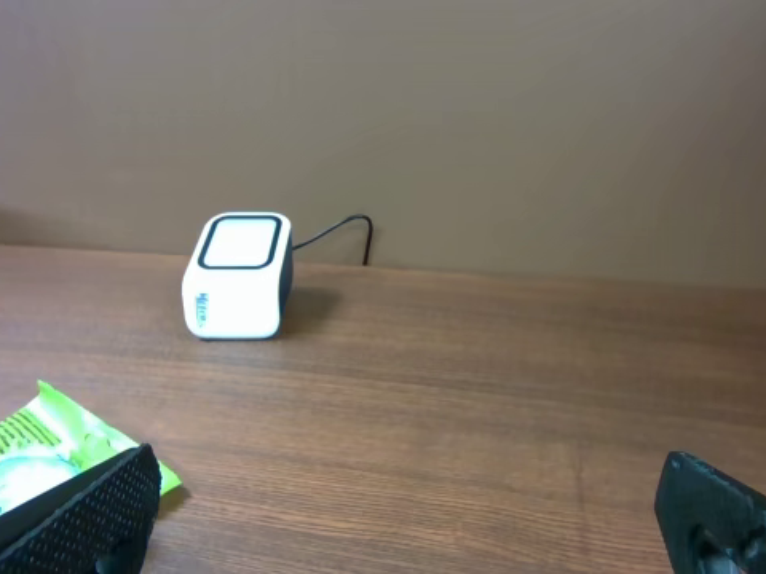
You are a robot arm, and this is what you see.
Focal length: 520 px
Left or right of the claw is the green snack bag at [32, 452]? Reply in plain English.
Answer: The green snack bag at [32, 452] is positioned to the gripper's left.
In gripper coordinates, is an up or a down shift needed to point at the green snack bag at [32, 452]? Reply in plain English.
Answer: In the end effector's frame, the vertical direction toward the green snack bag at [32, 452] is down.
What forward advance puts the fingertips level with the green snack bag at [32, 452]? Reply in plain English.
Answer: The approach-axis offset between the TCP and the green snack bag at [32, 452] is 17.5 centimeters.
